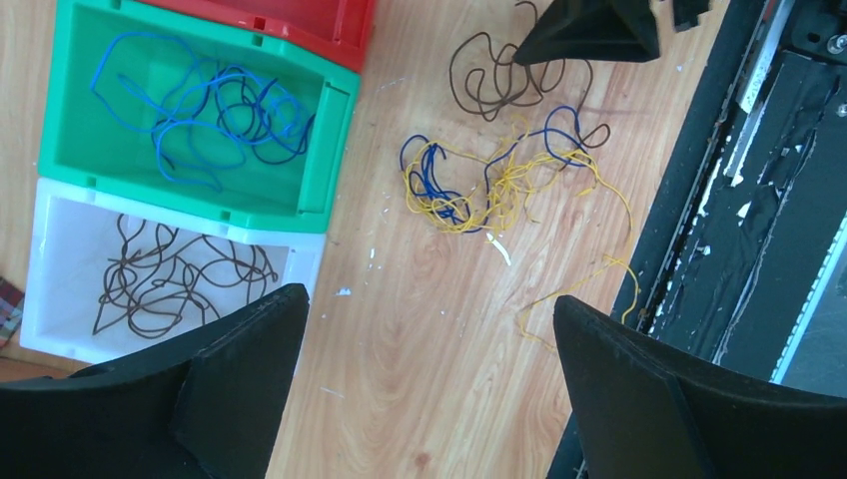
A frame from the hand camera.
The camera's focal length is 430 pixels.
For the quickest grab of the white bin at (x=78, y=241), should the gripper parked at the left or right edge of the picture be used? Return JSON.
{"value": "left"}
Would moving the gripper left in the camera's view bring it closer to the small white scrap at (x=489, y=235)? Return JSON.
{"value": "no"}
